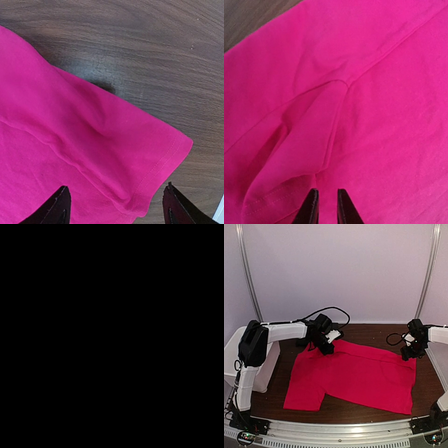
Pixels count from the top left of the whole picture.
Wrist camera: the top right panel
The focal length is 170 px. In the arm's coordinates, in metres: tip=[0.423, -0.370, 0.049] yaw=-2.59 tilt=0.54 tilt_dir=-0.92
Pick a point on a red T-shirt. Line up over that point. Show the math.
Red T-shirt: pixel (372, 97)
Going straight down, the gripper lands at: (330, 179)
Gap right in the image ≈ 0.034 m
Gap up in the image ≈ 0.066 m
Image right, in the arm's axes = (cos(yaw), sin(yaw)) = (cos(-2.59), sin(-2.59)) = (-0.852, -0.524)
Image up, in the arm's axes = (-sin(yaw), cos(yaw)) = (0.524, -0.852)
Move = gap right · image right + gap up · image up = 0.034 · (-0.852, -0.524) + 0.066 · (0.524, -0.852) = (0.006, -0.074) m
Goal = tip + move = (0.423, -0.370) + (0.006, -0.074) = (0.429, -0.444) m
Distance to move = √(0.006² + (-0.074)²) = 0.074 m
Lined up to begin with (within 0.02 m)? 0.074 ≥ 0.02, so no
